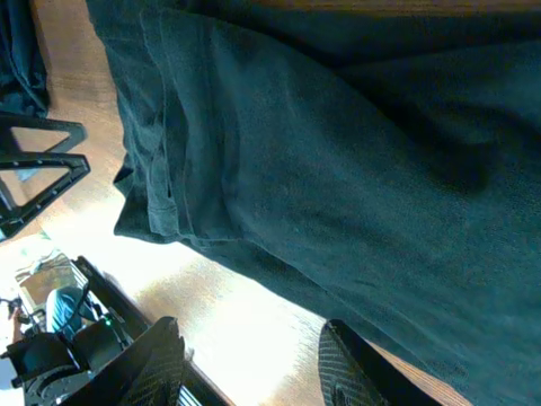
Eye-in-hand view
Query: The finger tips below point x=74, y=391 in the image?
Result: no
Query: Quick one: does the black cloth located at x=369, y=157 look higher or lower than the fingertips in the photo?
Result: higher
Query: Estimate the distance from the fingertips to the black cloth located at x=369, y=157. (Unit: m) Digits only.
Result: 0.089
